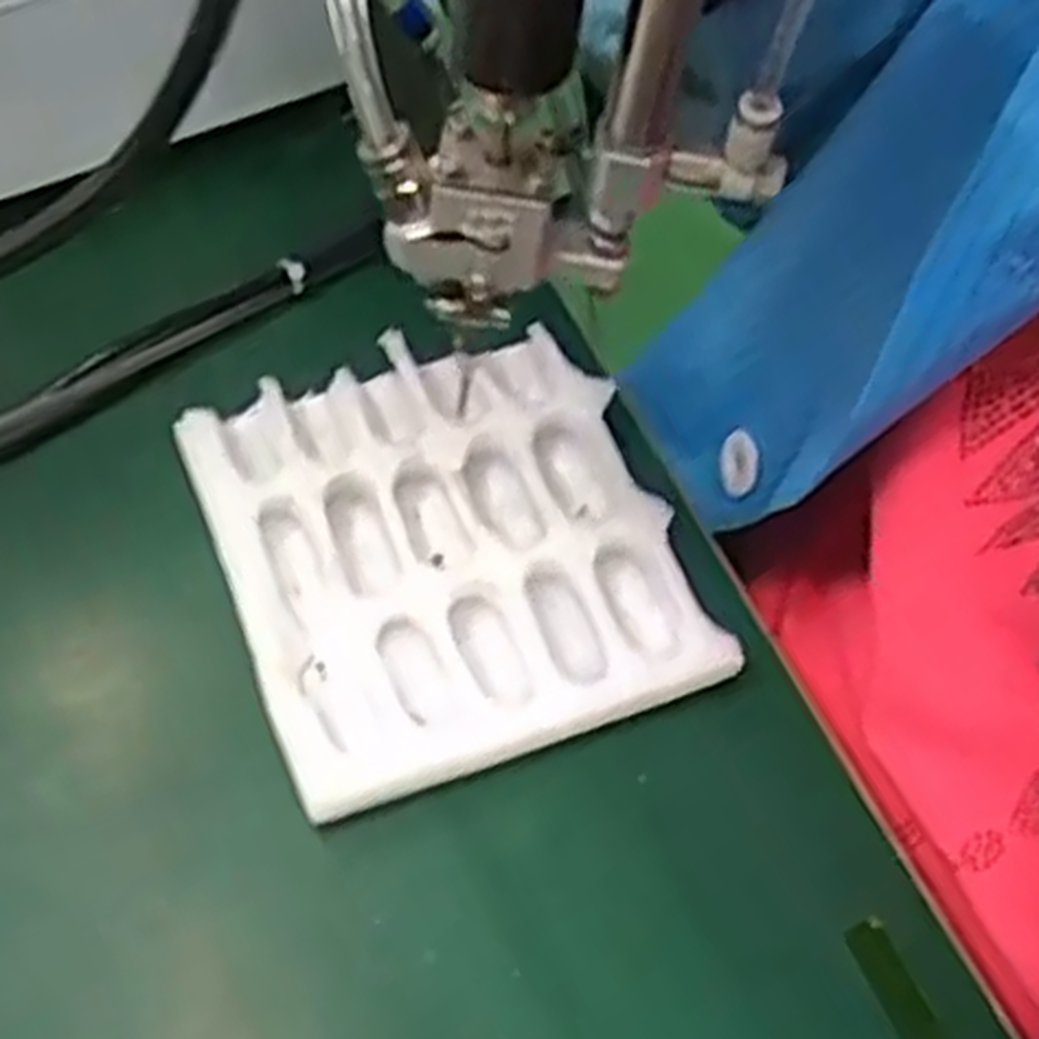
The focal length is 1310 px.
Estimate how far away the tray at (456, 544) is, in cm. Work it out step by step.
Opposite edges: (250, 659), (669, 505)
Physical size: about 13.2 cm
Apparent size = sqrt((669 - 250)^2 + (659 - 505)^2) = 446 px
Distance = focal length * physical size / apparent size = 1310 * 13.2 / 446 = 38.8 cm
